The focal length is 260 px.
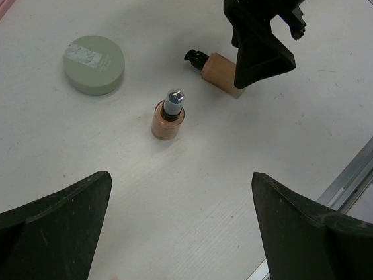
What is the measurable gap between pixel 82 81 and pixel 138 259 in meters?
0.229

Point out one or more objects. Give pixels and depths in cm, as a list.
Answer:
- small BB cream bottle [166,118]: 30.4 cm
- grey-green compact [94,64]: 33.8 cm

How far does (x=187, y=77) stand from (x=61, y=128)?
19.1 centimetres

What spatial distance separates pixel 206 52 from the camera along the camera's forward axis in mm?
415

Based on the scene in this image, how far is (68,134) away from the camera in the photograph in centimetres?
33.2

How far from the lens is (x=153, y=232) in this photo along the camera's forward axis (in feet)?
1.039

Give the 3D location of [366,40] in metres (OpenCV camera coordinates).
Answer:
(0.351, -0.193, 0.502)

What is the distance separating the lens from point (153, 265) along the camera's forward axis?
12.01 inches

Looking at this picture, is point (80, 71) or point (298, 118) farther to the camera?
point (298, 118)

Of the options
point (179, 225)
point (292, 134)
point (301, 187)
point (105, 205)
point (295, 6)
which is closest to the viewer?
point (105, 205)

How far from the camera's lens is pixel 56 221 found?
0.298 ft

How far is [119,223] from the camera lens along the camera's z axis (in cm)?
31.1

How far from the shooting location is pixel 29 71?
1.137 feet

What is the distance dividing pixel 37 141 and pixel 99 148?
75 mm

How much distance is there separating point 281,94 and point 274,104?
2.3 centimetres

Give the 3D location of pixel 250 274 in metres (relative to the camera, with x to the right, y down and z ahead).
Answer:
(0.082, 0.172, 0.324)

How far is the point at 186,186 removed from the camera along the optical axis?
13.48 inches

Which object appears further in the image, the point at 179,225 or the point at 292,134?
the point at 292,134
